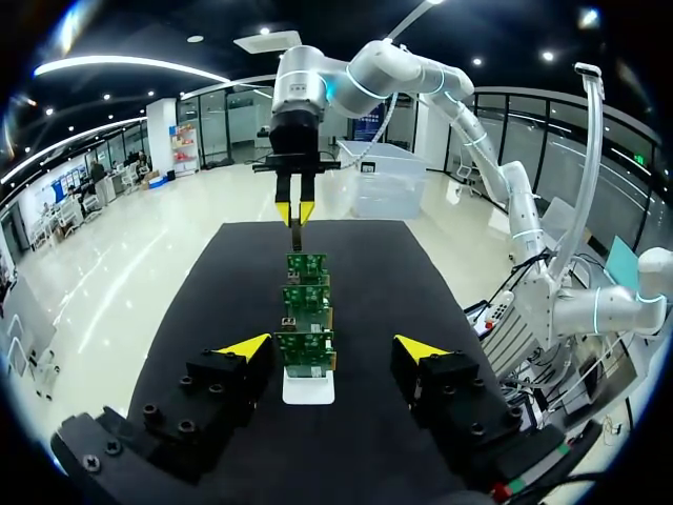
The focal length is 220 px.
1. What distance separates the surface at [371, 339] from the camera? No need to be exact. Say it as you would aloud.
three hundred ninety-four millimetres
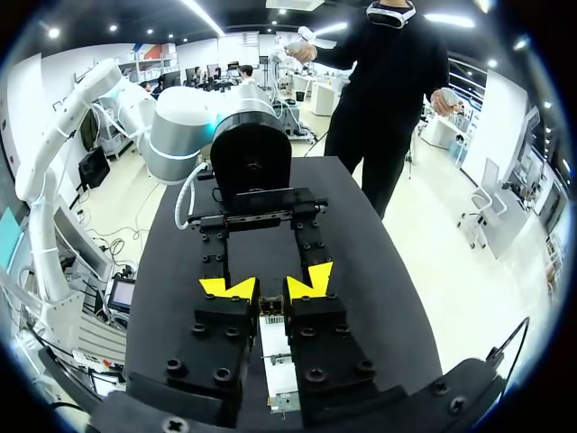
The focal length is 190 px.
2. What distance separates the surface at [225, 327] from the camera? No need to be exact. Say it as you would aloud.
sixty-eight millimetres
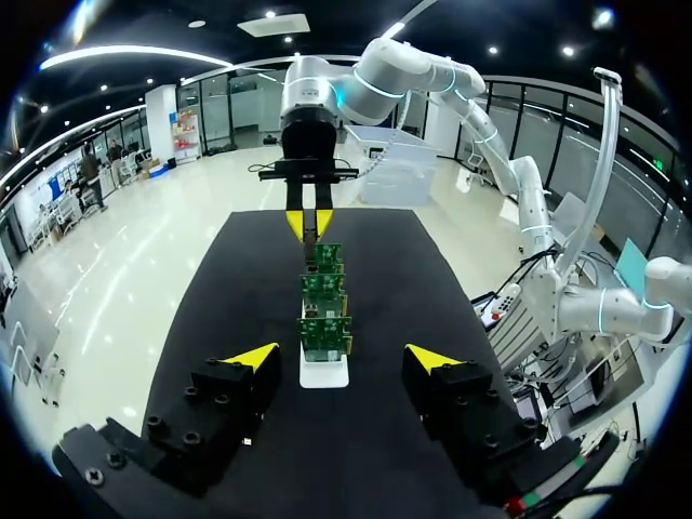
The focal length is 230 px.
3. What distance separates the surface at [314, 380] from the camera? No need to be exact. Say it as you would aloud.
three hundred thirty-six millimetres
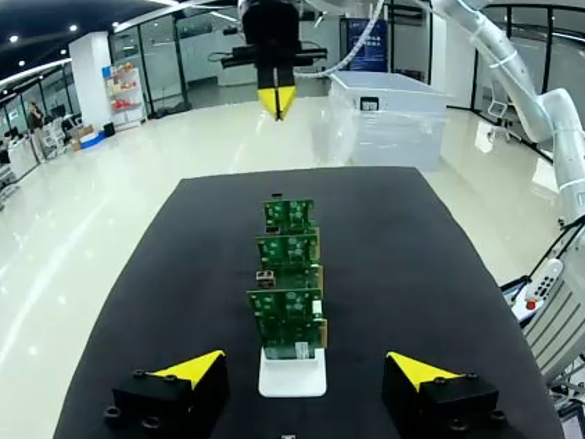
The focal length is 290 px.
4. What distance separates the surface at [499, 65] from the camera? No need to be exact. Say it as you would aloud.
four hundred ninety-four millimetres
